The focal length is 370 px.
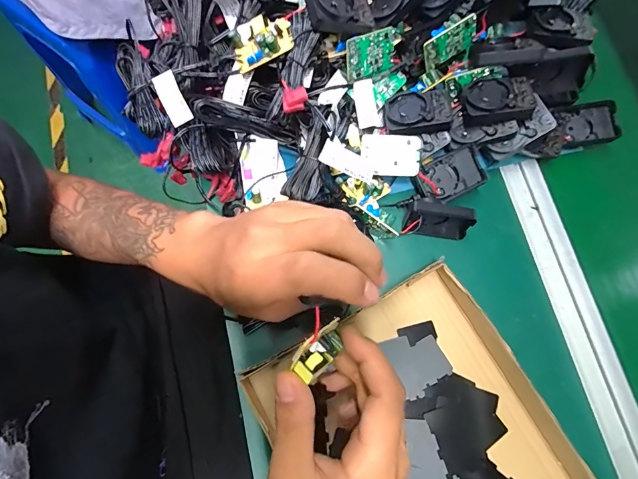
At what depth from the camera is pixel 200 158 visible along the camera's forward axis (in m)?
0.342

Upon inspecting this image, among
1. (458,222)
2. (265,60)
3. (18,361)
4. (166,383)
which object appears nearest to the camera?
(18,361)

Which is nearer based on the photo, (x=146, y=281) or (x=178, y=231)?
(x=178, y=231)

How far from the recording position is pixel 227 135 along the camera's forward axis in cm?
34.5

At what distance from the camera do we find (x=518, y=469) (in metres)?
0.310

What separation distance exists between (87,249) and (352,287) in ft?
0.877

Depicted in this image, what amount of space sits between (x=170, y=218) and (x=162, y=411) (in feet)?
0.827

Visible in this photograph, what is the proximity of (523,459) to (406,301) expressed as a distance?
0.522 ft

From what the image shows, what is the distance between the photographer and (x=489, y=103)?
32.9 centimetres

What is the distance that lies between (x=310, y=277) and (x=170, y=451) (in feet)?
1.291

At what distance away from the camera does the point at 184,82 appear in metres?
0.329

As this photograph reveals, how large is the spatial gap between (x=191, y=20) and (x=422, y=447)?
1.352 feet

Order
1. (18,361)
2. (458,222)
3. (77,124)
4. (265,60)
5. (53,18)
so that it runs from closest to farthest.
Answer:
(18,361) → (265,60) → (458,222) → (53,18) → (77,124)

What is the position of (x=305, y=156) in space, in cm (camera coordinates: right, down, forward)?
(-1.2, -7.4, 33.3)

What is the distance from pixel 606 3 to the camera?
459mm

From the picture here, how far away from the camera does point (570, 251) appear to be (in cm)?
35.5

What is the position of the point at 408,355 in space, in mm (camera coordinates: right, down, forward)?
(79, 103, 330)

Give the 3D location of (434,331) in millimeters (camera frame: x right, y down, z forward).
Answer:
(104, 83, 337)

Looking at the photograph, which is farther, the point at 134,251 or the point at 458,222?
the point at 458,222

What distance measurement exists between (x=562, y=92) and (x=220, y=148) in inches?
13.45

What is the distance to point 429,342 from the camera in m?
0.333

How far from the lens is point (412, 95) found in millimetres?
344

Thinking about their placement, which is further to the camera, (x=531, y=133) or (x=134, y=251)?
(x=531, y=133)
